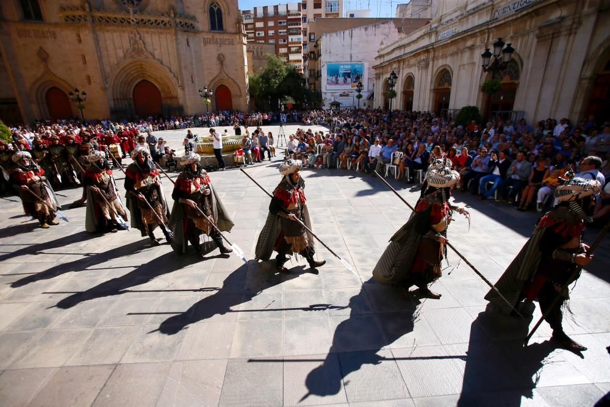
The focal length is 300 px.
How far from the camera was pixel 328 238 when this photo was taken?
19.1ft

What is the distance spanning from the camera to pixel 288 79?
39.8 meters

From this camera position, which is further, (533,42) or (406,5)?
(406,5)

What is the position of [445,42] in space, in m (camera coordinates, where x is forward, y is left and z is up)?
(17.31, -7.99, 9.15)

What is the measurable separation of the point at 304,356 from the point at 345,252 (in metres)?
2.34

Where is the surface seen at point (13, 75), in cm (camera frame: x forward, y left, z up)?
(2694, 2576, 1128)

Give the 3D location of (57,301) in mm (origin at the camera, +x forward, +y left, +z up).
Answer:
(4141, 3363, -1335)

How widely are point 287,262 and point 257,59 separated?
51809mm

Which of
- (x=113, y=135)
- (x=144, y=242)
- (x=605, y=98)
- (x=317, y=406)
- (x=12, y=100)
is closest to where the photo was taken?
(x=317, y=406)

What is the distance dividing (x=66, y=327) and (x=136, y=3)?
3669cm

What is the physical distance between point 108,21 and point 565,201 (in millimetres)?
37196

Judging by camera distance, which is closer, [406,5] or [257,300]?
[257,300]

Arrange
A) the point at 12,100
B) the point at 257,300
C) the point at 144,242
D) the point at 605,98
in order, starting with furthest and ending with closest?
the point at 12,100 > the point at 605,98 > the point at 144,242 > the point at 257,300

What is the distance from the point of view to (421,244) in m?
3.63

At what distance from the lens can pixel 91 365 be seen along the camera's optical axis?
3104 millimetres

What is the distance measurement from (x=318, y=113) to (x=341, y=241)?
3049cm

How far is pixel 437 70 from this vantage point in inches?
755

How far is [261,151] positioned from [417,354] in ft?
39.9

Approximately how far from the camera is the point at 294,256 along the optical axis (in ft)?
17.0

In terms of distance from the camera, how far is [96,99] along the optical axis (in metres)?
29.9

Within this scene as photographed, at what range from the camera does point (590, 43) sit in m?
9.45

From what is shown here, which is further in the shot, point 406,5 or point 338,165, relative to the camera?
point 406,5

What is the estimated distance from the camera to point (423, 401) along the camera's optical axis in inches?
106
